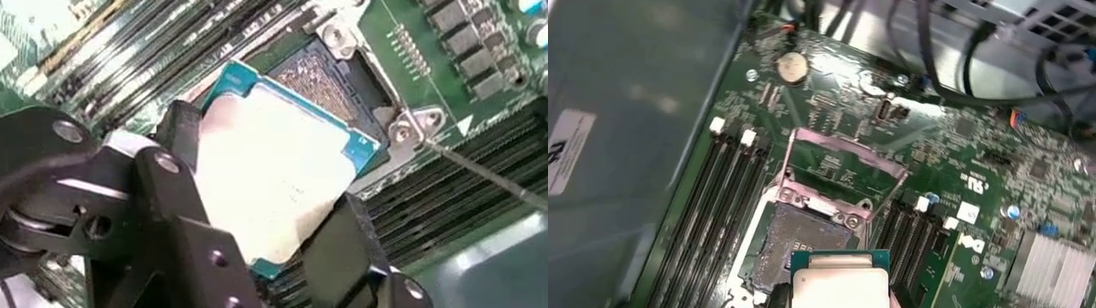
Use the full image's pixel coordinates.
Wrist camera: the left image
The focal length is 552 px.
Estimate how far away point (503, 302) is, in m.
0.21
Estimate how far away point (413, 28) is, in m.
0.19
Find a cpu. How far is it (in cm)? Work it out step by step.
Location: (280, 163)
Edges: (202, 116), (327, 214)
Size in the image = √((327 − 202)² + (214 − 116)²) = 159 px
Real size ≈ 4.3 cm
Depth = focal length × real size / size in the image = 552 × 4.3 / 159 = 14.9 cm
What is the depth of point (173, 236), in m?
0.09
